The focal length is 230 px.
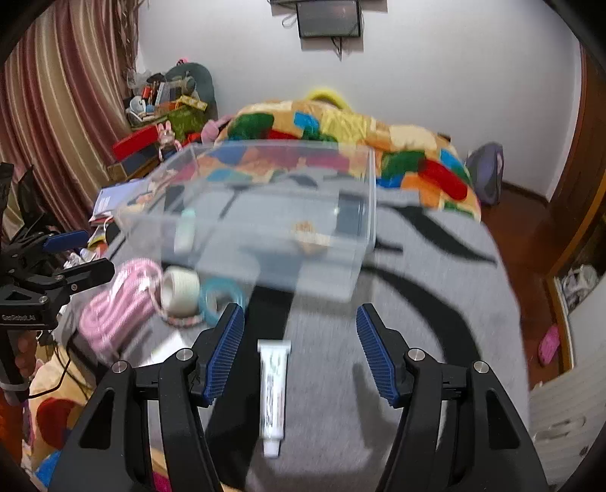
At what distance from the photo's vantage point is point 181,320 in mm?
180

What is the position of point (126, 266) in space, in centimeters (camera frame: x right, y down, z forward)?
(-18.6, 1.6, 20.5)

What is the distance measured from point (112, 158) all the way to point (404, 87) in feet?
7.103

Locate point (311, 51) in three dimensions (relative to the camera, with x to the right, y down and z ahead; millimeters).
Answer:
(100, -1354, 1151)

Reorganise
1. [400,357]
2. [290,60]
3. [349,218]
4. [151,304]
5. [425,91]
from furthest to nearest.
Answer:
[290,60] > [425,91] > [349,218] > [151,304] > [400,357]

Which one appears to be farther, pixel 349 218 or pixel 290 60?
pixel 290 60

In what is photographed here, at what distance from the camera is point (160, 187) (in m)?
0.253

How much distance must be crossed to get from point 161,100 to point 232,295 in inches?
75.22

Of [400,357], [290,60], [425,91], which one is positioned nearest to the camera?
[400,357]

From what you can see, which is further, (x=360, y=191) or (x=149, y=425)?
(x=360, y=191)

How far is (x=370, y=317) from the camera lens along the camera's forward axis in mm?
100

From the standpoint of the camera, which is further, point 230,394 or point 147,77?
point 147,77

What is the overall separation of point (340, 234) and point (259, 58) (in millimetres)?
1728

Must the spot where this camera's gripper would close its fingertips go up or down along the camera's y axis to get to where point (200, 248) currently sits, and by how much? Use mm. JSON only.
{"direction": "up", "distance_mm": 39}

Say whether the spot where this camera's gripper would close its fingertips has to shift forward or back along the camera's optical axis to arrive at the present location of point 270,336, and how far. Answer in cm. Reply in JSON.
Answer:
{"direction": "forward", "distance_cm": 4.8}

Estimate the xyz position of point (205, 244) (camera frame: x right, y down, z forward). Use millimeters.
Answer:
(-78, -6, 188)

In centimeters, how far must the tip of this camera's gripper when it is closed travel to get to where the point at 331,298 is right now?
7.4

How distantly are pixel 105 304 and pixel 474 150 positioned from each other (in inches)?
82.17

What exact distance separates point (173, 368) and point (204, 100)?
1924 mm

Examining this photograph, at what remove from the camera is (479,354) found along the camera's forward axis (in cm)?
13.8

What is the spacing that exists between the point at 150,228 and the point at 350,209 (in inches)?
8.94

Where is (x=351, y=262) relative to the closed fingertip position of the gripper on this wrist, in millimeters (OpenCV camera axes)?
(36, -29, 29)

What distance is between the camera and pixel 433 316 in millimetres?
171

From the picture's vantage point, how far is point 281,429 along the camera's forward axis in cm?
11.7

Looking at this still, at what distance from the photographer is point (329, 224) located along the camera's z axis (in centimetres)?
26.4

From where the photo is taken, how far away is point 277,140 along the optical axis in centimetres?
69.5

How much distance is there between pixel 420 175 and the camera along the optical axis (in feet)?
1.802
